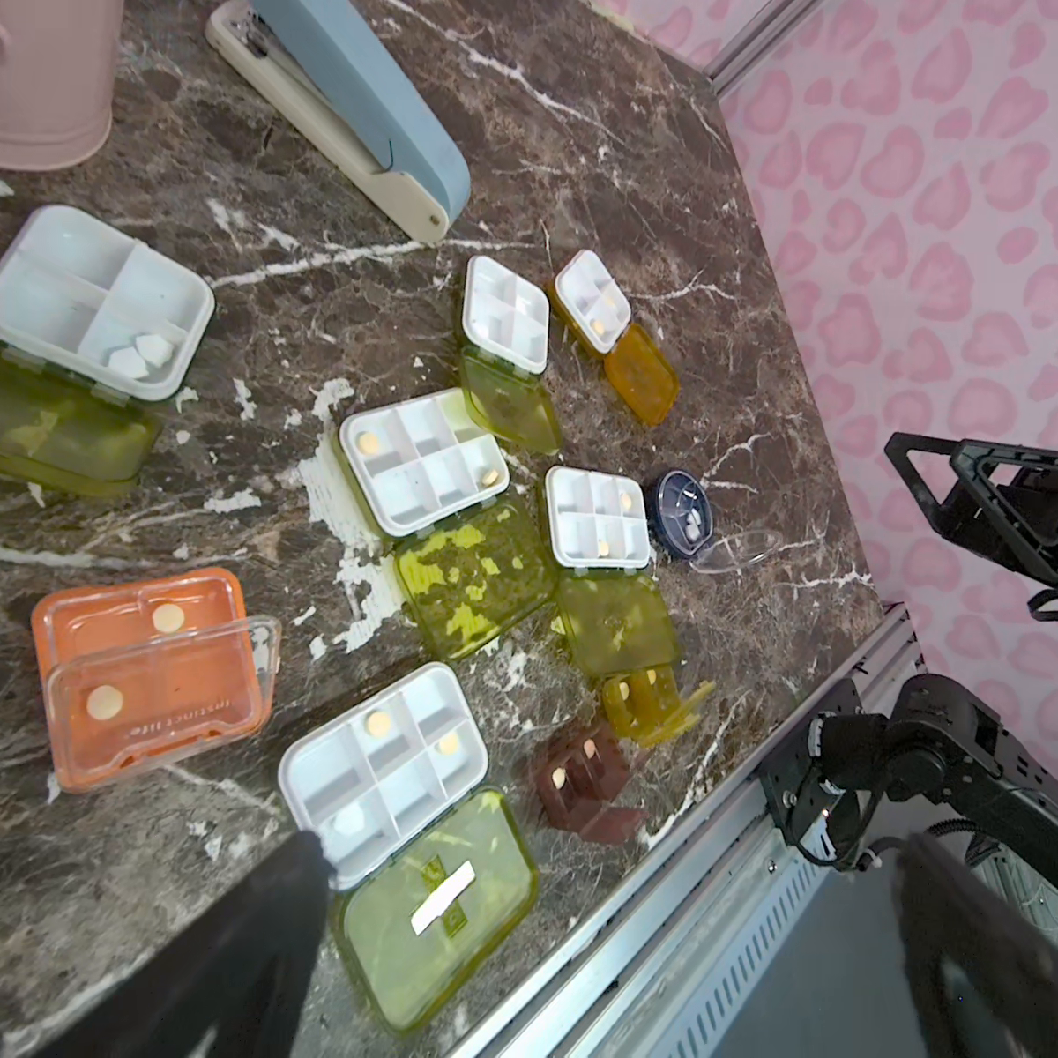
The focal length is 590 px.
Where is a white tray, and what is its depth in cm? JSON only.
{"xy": [366, 787], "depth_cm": 27.6}
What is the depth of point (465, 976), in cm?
29.6
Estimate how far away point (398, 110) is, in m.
0.338
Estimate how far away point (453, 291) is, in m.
0.406
